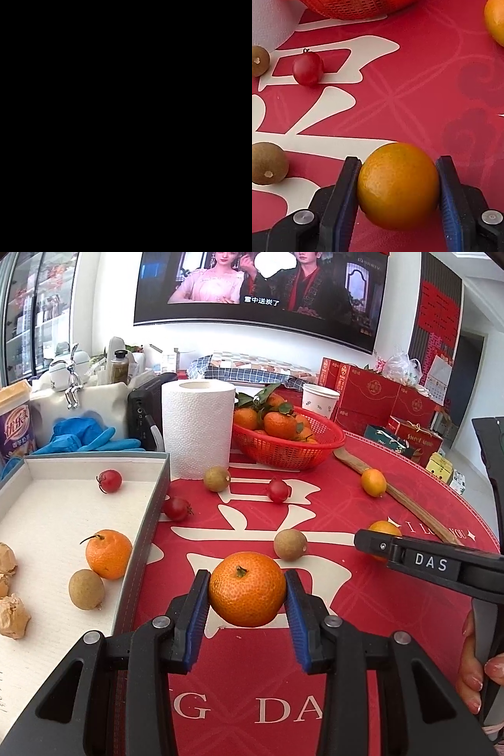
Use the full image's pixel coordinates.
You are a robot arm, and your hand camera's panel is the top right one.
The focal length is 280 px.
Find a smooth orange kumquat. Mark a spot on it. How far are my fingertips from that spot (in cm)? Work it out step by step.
Where the fingertips would meet: pixel (400, 169), depth ~ 12.9 cm
Smooth orange kumquat: pixel (398, 185), depth ~ 9.4 cm
Forward = object depth - fingertip depth = 9.4 - 12.9 = -3.5 cm
Right of the fingertips ~ -0.1 cm
Down from the fingertips ~ -0.4 cm
Total distance = sqrt(forward**2 + right**2 + down**2) = sqrt((-3.5)**2 + (-0.1)**2 + (-0.4)**2) = 3.5 cm
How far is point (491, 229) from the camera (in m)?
0.072
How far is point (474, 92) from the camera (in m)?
0.155
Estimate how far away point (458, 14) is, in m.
0.201
